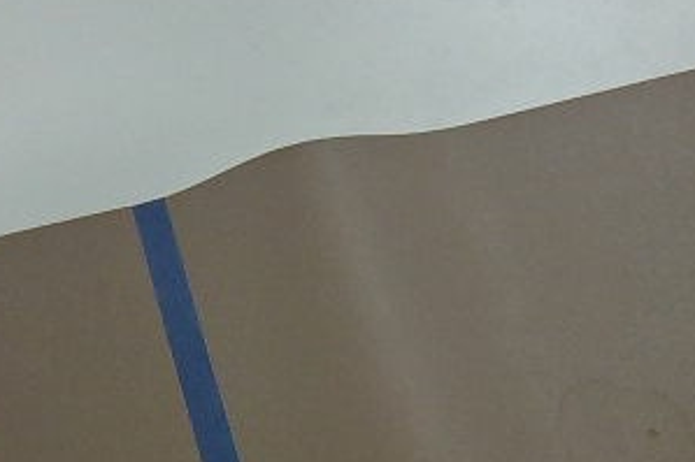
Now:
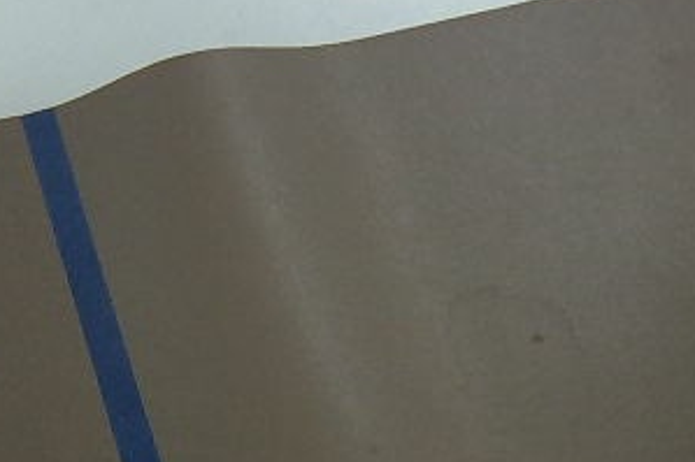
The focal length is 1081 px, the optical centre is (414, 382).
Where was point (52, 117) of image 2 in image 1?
[162, 207]
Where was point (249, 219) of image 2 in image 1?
[357, 310]
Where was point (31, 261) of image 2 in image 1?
[141, 353]
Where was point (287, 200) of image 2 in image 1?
[395, 290]
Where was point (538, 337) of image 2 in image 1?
[652, 433]
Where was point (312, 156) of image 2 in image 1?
[420, 245]
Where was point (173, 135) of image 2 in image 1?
[282, 225]
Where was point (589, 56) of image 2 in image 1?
out of view
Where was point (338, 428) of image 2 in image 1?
out of view
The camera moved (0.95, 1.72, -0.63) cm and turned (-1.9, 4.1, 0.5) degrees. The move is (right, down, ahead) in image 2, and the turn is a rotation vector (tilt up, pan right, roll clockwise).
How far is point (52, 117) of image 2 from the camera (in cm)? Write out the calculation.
Match in image 1: (162, 207)
Lens distortion: small
Without the rotation = (162, 207) rotated by (1.9, -4.1, -0.5) degrees = (75, 169)
Parallax in y = 169 - 117 = 52 px
Pixels from centre = 169 - 382 = -213 px
Depth = (focal length × move down - pixels from centre × move ahead) / parallax = (1081 × 1.72 - (-213) × (-0.63)) / 52 = (1859.32 - 134.19) / 52 = 1725.13 / 52 = 33.2 cm
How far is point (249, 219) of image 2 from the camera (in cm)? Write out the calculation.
Match in image 1: (357, 310)
Lens distortion: small
Without the rotation = (357, 310) rotated by (1.9, -4.1, -0.5) degrees = (278, 274)
Parallax in y = 274 - 219 = 55 px
Pixels from centre = 274 - 382 = -108 px
Depth = (focal length × move down - pixels from centre × move ahead) / parallax = (1081 × 1.72 - (-108) × (-0.63)) / 55 = (1859.32 - 68.04) / 55 = 1791.28 / 55 = 32.6 cm
